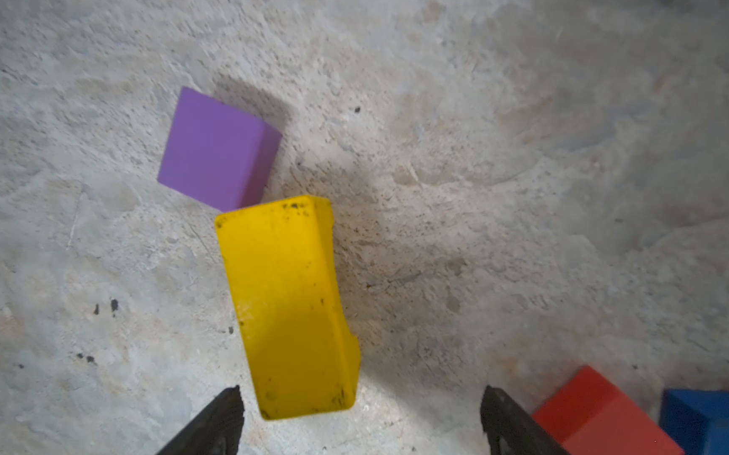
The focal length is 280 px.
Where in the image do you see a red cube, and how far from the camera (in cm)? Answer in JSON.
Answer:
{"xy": [604, 422], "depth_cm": 8.7}

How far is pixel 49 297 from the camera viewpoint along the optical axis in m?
0.115

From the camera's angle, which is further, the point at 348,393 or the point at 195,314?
the point at 195,314

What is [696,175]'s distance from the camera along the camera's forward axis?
0.307 feet

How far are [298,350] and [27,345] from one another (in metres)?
0.134

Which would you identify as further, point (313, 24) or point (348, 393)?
point (313, 24)

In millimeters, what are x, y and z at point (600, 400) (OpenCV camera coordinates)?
(75, 51, 88)

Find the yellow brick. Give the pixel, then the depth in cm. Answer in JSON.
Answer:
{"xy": [290, 308], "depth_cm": 7.7}

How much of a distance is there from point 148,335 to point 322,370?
0.277 feet

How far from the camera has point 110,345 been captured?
11.4 cm

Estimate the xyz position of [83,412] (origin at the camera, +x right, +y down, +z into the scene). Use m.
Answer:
(-0.123, 0.076, 0.118)

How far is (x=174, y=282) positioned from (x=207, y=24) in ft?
0.292

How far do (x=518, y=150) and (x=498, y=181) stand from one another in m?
0.011

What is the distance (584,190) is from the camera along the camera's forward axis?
0.316ft

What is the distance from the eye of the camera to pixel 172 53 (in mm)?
104

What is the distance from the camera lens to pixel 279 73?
0.101 m

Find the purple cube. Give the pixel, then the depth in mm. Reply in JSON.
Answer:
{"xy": [218, 148], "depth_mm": 89}

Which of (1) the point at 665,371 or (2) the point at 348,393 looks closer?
(2) the point at 348,393

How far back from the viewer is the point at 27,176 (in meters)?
0.111

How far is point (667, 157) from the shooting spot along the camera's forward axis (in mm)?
94
